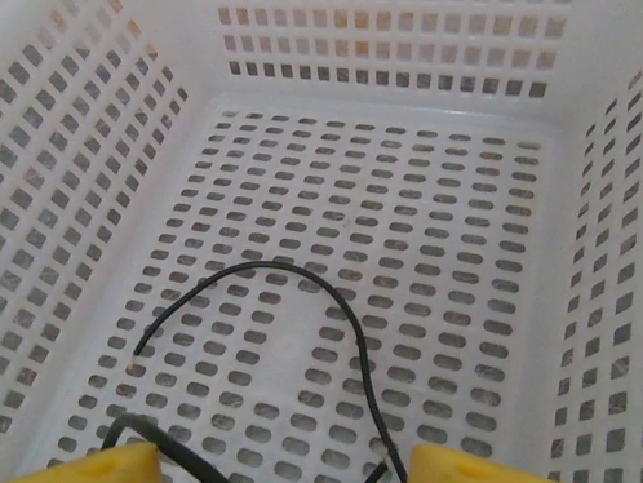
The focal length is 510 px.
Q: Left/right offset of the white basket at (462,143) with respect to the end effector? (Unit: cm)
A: 8.5 centimeters to the right
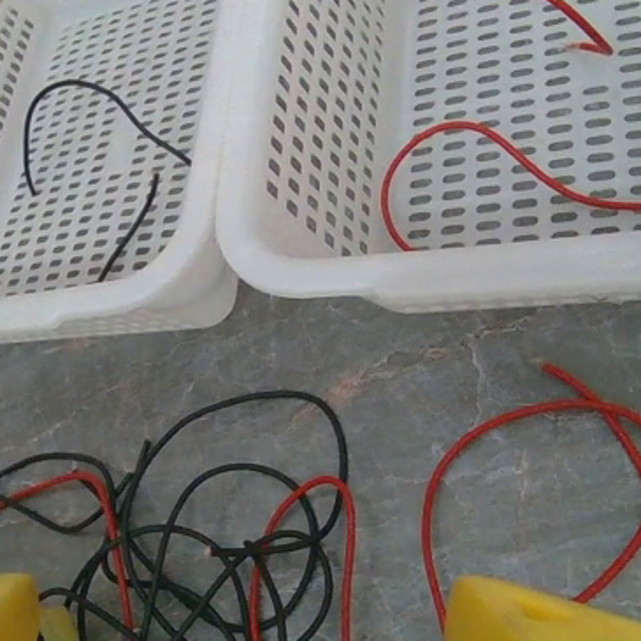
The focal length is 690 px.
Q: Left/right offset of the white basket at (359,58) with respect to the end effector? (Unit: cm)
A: 5.7 centimeters to the right
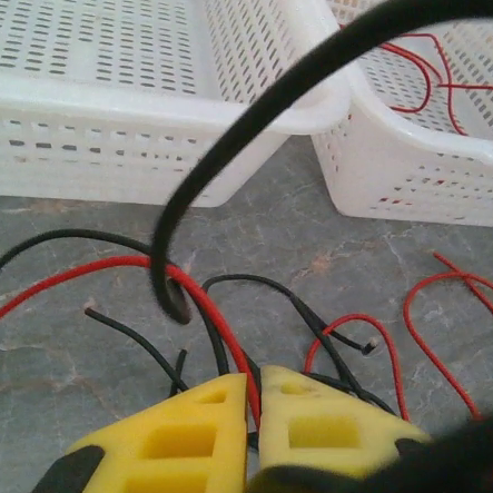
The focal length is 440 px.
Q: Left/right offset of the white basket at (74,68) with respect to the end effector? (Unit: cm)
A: 13.7 centimeters to the left
